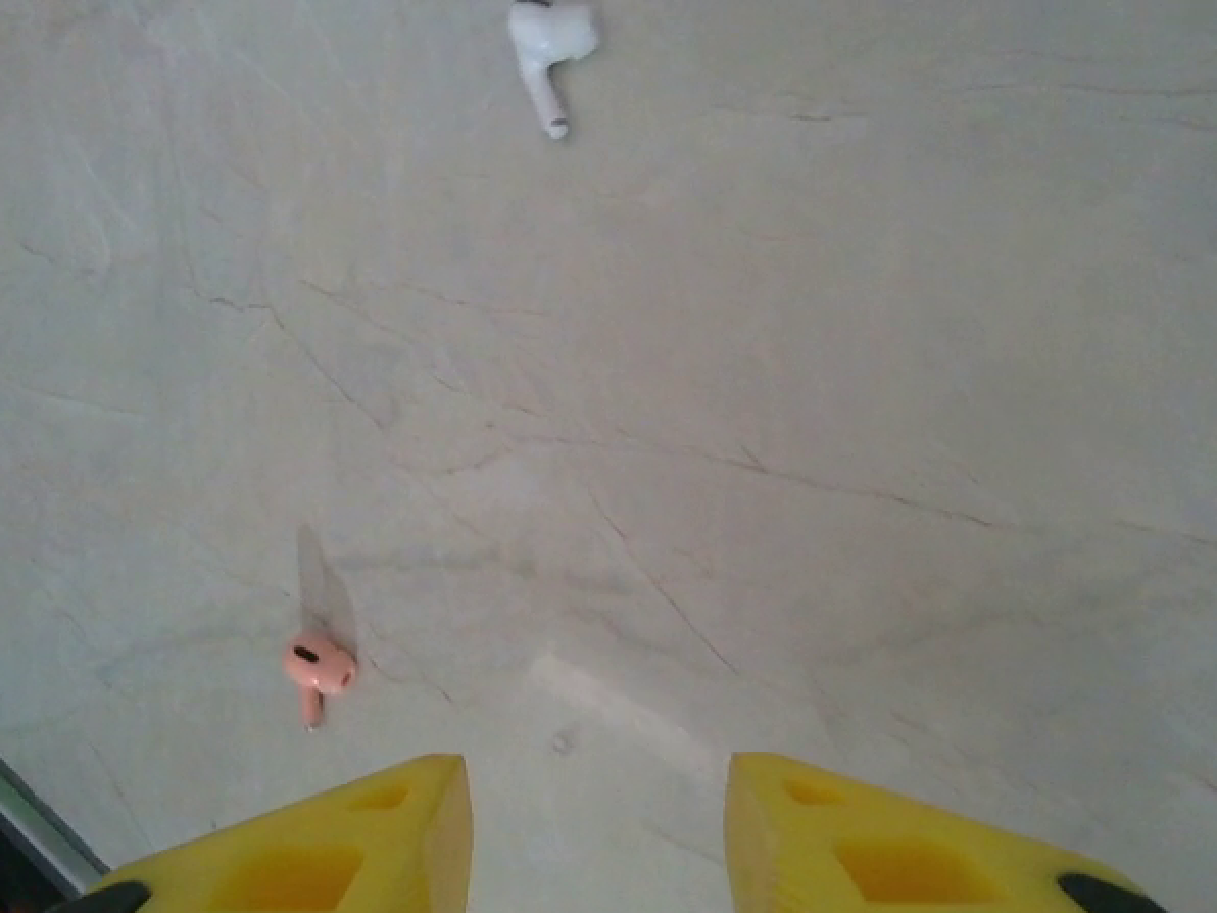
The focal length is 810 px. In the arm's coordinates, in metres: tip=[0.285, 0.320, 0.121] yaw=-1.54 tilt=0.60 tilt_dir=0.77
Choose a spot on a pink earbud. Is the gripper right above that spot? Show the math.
Pink earbud: at (317, 664)
Spot straight below the gripper: (784, 625)
Gap right in the picture ~ -0.140 m
Gap up in the picture ~ -0.021 m
Picture right, in the arm's axes = (cos(yaw), sin(yaw)) = (cos(-1.54), sin(-1.54)) = (0.031, -1.000)
Picture up, in the arm's axes = (-sin(yaw), cos(yaw)) = (1.000, 0.031)
Move = gap right * picture right + gap up * picture up = -0.140 * (0.031, -1.000) + (-0.021) * (1.000, 0.031) = (-0.025, 0.139) m
Target = tip + move = (0.285, 0.320) + (-0.025, 0.139) = (0.260, 0.459) m
Length of the move = sqrt((-0.025)**2 + 0.139**2) = 0.141 m
Lined up (within 0.02 m)? 0.141 >= 0.02, so no
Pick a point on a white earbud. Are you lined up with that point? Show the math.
White earbud: at (548, 35)
Spot straight below the gripper: (784, 625)
Gap right in the picture ~ -0.053 m
Gap up in the picture ~ 0.145 m
Picture right, in the arm's axes = (cos(yaw), sin(yaw)) = (cos(-1.54), sin(-1.54)) = (0.031, -1.000)
Picture up, in the arm's axes = (-sin(yaw), cos(yaw)) = (1.000, 0.031)
Move = gap right * picture right + gap up * picture up = -0.053 * (0.031, -1.000) + 0.145 * (1.000, 0.031) = (0.143, 0.057) m
Target = tip + move = (0.285, 0.320) + (0.143, 0.057) = (0.428, 0.377) m
Length of the move = sqrt(0.143**2 + 0.057**2) = 0.154 m
Lined up (within 0.02 m)? 0.154 >= 0.02, so no
